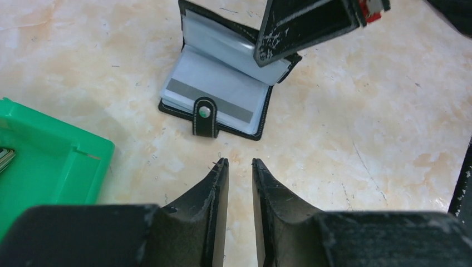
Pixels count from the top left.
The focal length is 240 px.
Relative to the green plastic bin at column 69, row 146, is steering to the left a move toward or away from it? Format: JSON
=> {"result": "toward"}
Is the green plastic bin at column 69, row 146's pixel x-coordinate less than half the image width? Format: JSON
=> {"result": "yes"}
